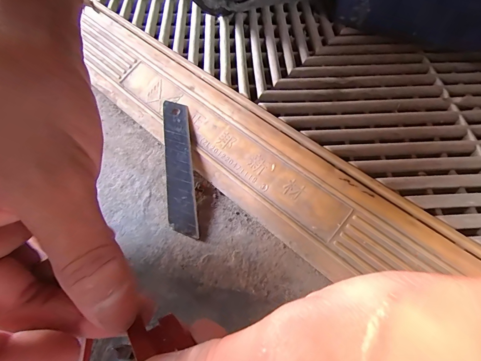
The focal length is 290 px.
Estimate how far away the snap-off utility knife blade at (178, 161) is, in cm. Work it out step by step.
Edges: (172, 102), (184, 235)
Actual size ≈ 8.7 cm
Apparent size = √((184 − 172)² + (235 − 102)²) = 134 px
Distance from the camera = focal length × actual size / apparent size = 290 × 8.7 / 134 = 18.8 cm
